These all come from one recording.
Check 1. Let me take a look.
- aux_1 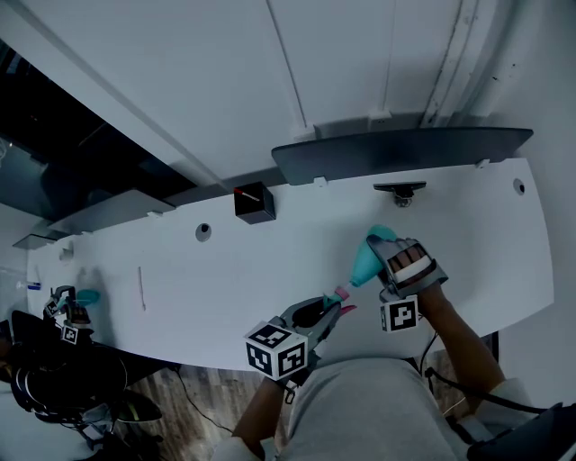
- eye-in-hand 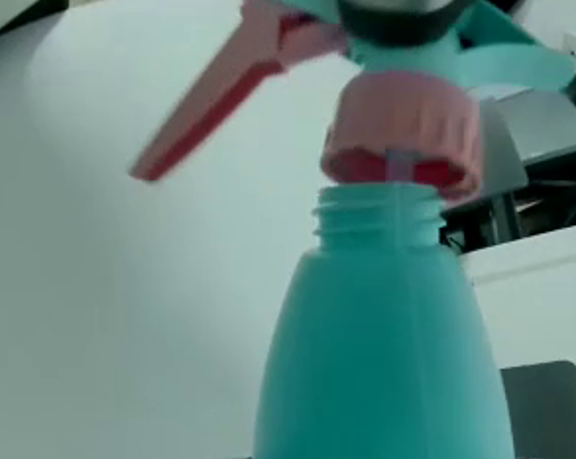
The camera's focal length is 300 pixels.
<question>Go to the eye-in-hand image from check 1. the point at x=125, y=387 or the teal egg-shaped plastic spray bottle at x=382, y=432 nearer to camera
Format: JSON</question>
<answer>{"value": "teal egg-shaped plastic spray bottle at x=382, y=432"}</answer>
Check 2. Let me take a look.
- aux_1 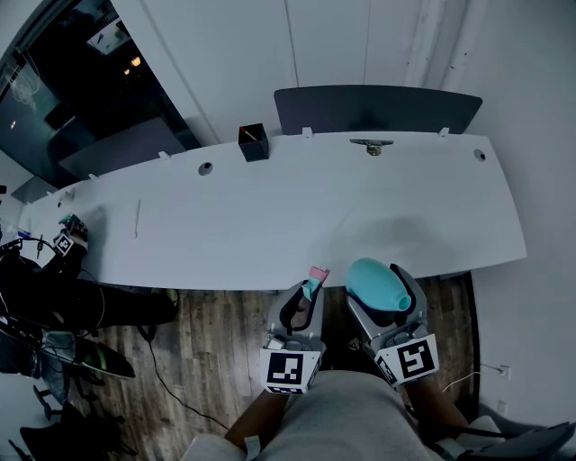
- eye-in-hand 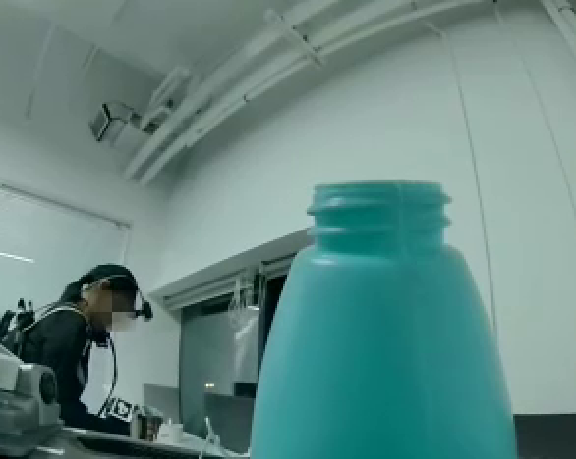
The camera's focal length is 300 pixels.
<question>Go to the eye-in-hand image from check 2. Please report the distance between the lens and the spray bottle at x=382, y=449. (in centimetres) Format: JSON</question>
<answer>{"value_cm": 5.0}</answer>
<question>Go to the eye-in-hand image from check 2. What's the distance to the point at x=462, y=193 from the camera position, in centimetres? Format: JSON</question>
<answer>{"value_cm": 93.8}</answer>
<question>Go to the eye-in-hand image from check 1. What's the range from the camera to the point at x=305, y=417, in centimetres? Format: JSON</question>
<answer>{"value_cm": 6.1}</answer>
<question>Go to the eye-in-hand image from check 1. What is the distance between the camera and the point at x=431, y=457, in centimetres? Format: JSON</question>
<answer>{"value_cm": 4.7}</answer>
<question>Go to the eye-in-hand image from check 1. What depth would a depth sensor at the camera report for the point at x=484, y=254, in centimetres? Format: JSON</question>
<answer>{"value_cm": 66.2}</answer>
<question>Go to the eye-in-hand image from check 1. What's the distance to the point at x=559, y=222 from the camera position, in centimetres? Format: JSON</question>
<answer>{"value_cm": 103.4}</answer>
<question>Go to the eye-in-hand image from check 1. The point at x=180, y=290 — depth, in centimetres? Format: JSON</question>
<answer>{"value_cm": 23.7}</answer>
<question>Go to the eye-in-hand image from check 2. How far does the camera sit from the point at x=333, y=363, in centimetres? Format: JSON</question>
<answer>{"value_cm": 6.3}</answer>
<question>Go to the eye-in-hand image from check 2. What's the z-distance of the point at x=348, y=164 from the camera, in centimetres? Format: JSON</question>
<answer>{"value_cm": 138.8}</answer>
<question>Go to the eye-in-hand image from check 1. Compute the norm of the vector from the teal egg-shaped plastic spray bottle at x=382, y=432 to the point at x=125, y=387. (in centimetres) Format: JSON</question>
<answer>{"value_cm": 19.4}</answer>
